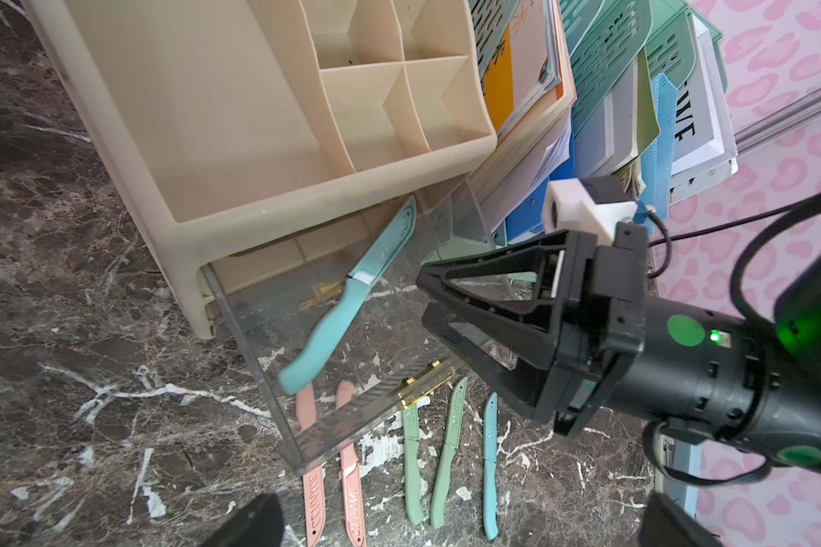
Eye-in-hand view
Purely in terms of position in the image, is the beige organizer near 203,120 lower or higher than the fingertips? higher
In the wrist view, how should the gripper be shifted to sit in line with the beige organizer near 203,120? 5.0 inches left, then 3.3 inches up
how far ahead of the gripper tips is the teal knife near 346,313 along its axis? ~6.5 inches
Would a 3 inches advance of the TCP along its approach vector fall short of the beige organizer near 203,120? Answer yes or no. yes
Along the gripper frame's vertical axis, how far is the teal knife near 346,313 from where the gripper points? 1.3 inches down
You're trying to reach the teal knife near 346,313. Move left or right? left
